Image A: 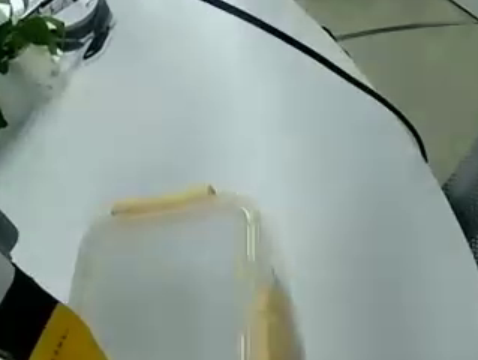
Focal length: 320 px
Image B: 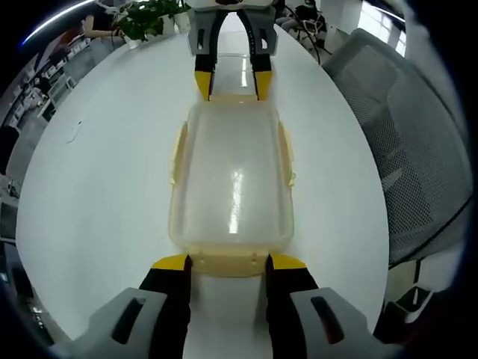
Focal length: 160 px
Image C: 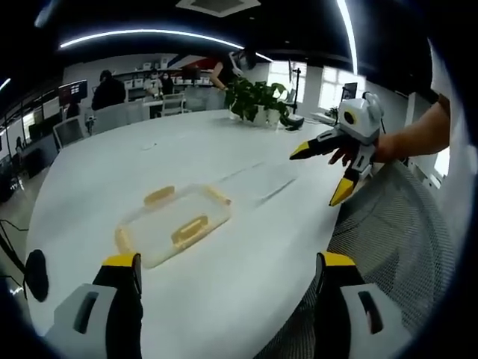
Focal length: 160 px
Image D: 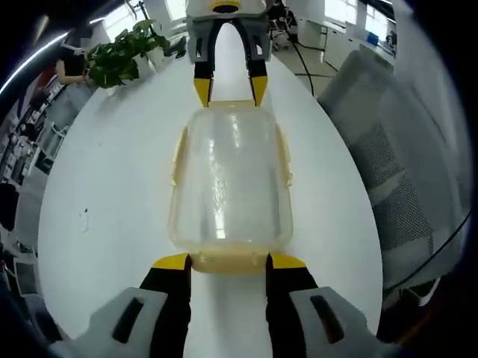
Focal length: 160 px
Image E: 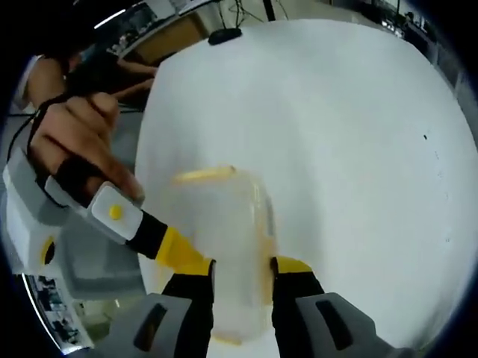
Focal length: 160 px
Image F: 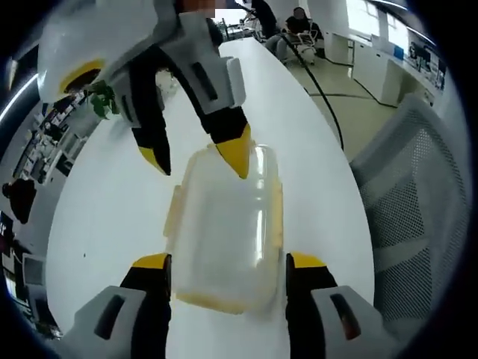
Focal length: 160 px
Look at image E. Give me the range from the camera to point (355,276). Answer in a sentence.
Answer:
Along the camera's viewing axis, point (355,276) is 0.136 m out.
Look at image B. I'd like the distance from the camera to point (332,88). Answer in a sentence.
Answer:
The distance between the lens and point (332,88) is 0.220 m.
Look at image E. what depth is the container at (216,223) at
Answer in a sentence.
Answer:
The picture puts the container at (216,223) at a depth of 0.199 m.
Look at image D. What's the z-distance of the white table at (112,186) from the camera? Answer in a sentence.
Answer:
The white table at (112,186) has a depth from the camera of 0.266 m.
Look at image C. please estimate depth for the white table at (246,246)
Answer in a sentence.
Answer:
The z-distance from the camera to the white table at (246,246) is 0.204 m.
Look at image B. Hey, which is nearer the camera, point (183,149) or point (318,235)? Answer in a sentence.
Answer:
Between point (183,149) and point (318,235), the one that comes first in depth is point (318,235).
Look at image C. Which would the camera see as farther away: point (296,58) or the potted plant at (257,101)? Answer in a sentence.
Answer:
Out of point (296,58) and the potted plant at (257,101), the one further from the camera is point (296,58).
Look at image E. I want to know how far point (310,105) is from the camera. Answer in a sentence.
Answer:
The distance from the camera to point (310,105) comes out to 0.200 m.
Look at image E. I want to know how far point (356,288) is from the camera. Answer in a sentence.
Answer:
Point (356,288) sits 0.130 m from the camera.
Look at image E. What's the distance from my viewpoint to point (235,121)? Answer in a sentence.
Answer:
Measured from the camera, point (235,121) is 0.226 m away.
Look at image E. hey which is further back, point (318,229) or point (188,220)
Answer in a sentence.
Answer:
As for point (318,229) and point (188,220), the farther away is point (188,220).
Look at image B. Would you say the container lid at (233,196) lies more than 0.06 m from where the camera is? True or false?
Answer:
true
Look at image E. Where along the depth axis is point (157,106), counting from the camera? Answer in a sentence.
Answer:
The z-distance from the camera to point (157,106) is 0.299 m.
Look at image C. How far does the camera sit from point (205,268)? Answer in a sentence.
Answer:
Point (205,268) is at a depth of 0.170 m.
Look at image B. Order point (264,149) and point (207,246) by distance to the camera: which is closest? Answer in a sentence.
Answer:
Looking at point (264,149) and point (207,246), what sits nearer the lens is point (207,246).
